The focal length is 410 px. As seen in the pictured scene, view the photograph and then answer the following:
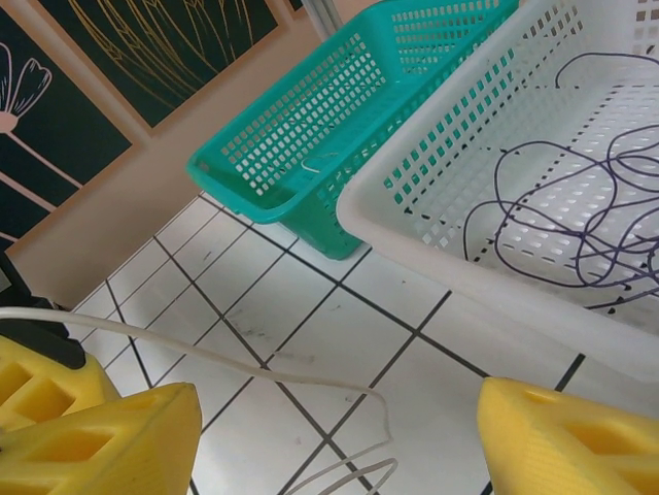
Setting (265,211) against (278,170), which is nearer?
(265,211)

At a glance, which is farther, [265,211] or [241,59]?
[241,59]

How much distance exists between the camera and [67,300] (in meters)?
0.701

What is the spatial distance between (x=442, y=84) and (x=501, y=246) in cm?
13.5

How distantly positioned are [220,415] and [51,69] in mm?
576

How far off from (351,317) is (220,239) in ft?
0.889

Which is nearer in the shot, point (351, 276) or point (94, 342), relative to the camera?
point (351, 276)

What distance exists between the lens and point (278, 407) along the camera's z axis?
0.324m

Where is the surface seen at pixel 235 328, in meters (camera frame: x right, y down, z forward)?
(-0.096, 0.078, 0.414)

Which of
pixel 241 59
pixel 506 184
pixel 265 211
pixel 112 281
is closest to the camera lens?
pixel 265 211

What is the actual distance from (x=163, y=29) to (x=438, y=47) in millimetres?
451

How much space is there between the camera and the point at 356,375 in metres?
0.308

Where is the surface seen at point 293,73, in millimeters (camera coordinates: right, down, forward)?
(-46, -232, 528)

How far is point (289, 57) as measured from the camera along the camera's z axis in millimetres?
793

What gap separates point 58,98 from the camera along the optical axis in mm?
611

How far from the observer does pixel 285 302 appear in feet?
1.321

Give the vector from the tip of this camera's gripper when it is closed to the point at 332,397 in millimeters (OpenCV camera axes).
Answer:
(0, 75, 214)

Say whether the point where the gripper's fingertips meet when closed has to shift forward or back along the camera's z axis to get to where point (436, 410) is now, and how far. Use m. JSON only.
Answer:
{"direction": "forward", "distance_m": 0.169}

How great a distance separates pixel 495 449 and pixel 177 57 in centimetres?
76.4

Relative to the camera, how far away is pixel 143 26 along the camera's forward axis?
0.645 meters

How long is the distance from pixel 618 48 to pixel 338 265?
0.323 m

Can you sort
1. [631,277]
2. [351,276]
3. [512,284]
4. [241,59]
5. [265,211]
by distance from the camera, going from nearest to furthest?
[512,284]
[631,277]
[265,211]
[351,276]
[241,59]

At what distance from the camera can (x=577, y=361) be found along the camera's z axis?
241 millimetres

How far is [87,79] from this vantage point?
0.625m

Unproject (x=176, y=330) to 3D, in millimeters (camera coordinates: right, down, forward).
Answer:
(-174, 89, 461)

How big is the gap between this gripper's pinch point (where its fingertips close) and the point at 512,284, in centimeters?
11.5

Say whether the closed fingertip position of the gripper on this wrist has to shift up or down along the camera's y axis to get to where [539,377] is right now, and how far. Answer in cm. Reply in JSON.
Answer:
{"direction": "down", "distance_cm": 4.2}
